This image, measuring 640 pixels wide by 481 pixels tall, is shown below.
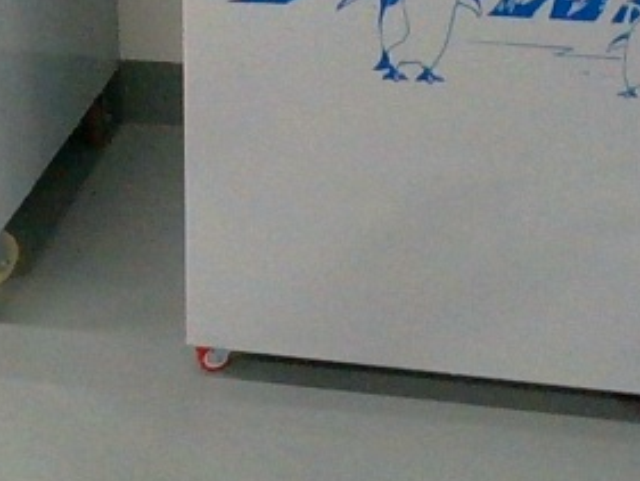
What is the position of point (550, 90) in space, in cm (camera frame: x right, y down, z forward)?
(17.4, -11.4, 71.1)

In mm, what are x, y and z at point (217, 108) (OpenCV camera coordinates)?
(-85, -108, 743)

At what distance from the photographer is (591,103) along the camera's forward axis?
28.12 inches

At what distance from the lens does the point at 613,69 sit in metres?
0.70

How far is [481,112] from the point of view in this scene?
0.72 m

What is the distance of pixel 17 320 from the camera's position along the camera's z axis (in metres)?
0.95

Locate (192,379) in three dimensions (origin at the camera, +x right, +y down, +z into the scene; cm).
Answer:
(-12.7, 13.8, 89.4)

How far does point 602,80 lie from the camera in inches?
27.70

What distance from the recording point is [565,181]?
0.75 m

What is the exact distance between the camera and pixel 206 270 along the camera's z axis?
826 millimetres

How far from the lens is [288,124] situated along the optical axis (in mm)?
744

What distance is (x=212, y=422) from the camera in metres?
0.85
